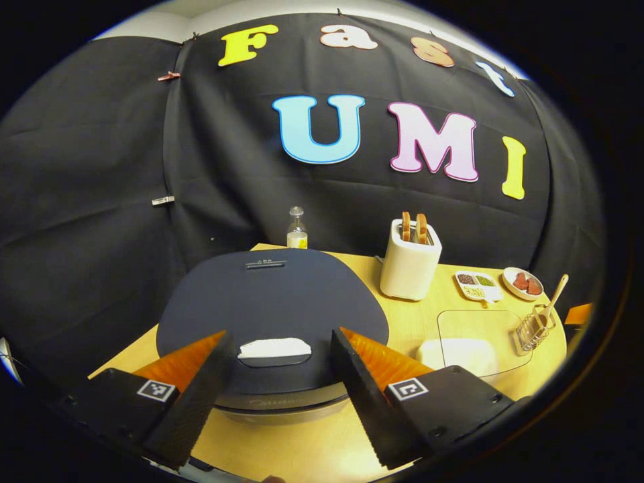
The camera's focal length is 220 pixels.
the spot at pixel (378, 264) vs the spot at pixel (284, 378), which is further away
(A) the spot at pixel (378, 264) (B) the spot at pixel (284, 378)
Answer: A
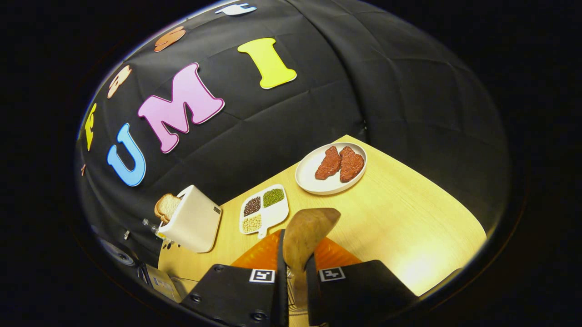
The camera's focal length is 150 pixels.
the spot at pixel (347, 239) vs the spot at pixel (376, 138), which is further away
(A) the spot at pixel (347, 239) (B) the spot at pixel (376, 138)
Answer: B
